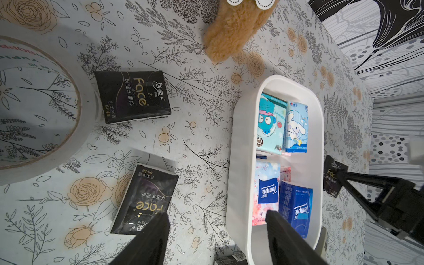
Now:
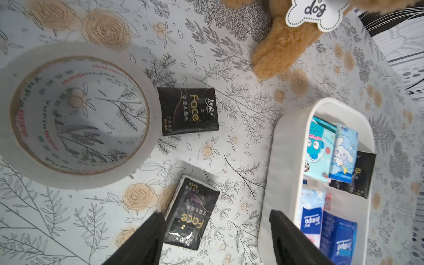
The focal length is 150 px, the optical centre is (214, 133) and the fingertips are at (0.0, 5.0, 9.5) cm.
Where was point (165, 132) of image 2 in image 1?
[108, 119]
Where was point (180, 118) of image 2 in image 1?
[125, 103]
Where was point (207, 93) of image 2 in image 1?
[154, 76]
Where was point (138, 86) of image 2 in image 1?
[62, 67]
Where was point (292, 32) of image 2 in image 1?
[235, 11]
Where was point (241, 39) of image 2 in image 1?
[191, 22]
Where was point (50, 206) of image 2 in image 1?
out of view
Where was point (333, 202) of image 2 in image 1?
[293, 174]
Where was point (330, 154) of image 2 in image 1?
[282, 128]
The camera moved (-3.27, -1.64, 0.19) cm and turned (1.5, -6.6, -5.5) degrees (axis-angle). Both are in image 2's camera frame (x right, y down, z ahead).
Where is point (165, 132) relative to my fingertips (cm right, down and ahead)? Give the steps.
Same point in image 1: (108, 119)
Lens distortion: small
With the camera's turn undone = (108, 119) rotated by (-1.5, 6.6, 5.5) degrees = (134, 115)
Shift in x = 134 − 165 = -31 px
Pixels from centre = 134 − 214 = -80 px
Depth = (focal length × move right − pixels from centre × move ahead) ÷ shift = (150 × (-3.27) − (-80) × 0.19) ÷ (-31) = (-490.5 − (-15.2)) ÷ (-31) = -475.3 ÷ (-31) = 15.3 cm
Right of the camera = (x − centre x) × depth ÷ focal length = (165 − 214) × 15.3 ÷ 150 = -5.0 cm
Down from the camera = (y − centre y) × depth ÷ focal length = (132 − 133) × 15.3 ÷ 150 = -0.1 cm
Offset = (right, down, depth) − fingertips = (-5.0, -0.1, 15.3) − (0.0, 5.0, 9.5) = (-5.0, -5.1, 5.8) cm
Between the fingers? no
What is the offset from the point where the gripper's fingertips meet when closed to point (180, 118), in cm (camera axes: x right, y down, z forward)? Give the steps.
Same point in image 1: (125, 103)
Lens distortion: small
With the camera's turn undone = (125, 103) rotated by (-1.5, 6.6, 5.5) degrees = (150, 102)
Shift in x = 150 − 180 = -30 px
Pixels from centre = 150 − 214 = -64 px
Depth = (focal length × move right − pixels from centre × move ahead) ÷ shift = (150 × (-3.27) − (-64) × 0.19) ÷ (-30) = (-490.5 − (-12.16)) ÷ (-30) = -478.34 ÷ (-30) = 15.9 cm
Right of the camera = (x − centre x) × depth ÷ focal length = (180 − 214) × 15.9 ÷ 150 = -3.6 cm
Down from the camera = (y − centre y) × depth ÷ focal length = (118 − 133) × 15.9 ÷ 150 = -1.6 cm
Offset = (right, down, depth) − fingertips = (-3.6, -1.6, 15.9) − (0.0, 5.0, 9.5) = (-3.6, -6.6, 6.4) cm
Between the fingers? no
